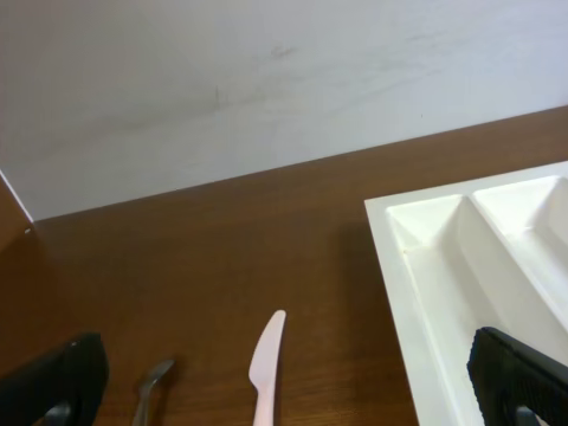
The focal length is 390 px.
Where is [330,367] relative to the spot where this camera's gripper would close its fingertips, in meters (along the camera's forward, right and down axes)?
(0.188, 0.034, 0.080)

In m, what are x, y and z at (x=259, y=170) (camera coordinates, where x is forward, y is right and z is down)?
(0.619, -0.039, -0.067)

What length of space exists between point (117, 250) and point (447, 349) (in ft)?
1.393

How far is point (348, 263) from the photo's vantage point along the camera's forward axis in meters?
0.378

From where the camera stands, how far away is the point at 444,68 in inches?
20.88

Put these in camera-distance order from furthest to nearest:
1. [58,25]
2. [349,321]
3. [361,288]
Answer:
[58,25], [361,288], [349,321]

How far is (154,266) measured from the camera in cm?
46.1

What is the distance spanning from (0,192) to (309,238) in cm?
54.4

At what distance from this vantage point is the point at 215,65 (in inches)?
21.32

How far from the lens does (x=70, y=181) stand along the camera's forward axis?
0.644m

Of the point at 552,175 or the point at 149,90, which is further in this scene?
the point at 149,90

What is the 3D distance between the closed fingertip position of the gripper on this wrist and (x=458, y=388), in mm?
203

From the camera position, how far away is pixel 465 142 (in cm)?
52.9

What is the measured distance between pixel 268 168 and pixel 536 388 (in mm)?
560

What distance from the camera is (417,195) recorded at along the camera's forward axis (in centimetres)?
36.4

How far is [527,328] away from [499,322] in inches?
1.20

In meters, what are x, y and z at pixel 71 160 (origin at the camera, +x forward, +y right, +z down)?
(0.624, -0.343, -0.085)

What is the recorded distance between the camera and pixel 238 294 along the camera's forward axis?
38.0cm

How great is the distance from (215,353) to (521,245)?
283 millimetres

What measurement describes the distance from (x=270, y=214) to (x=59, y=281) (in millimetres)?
280

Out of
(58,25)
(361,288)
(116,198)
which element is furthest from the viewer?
(116,198)

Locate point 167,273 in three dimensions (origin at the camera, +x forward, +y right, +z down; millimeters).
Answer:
(442, -133, 70)

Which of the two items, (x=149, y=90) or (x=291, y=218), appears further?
(x=149, y=90)

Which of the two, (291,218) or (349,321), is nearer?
(349,321)

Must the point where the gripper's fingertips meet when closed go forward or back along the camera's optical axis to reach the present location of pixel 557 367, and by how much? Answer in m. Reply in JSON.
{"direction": "back", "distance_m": 0.026}

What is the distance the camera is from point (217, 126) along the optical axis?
1.916 feet

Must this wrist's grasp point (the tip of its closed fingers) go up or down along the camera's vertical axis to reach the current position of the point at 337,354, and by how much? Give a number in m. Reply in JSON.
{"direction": "down", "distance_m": 0.074}
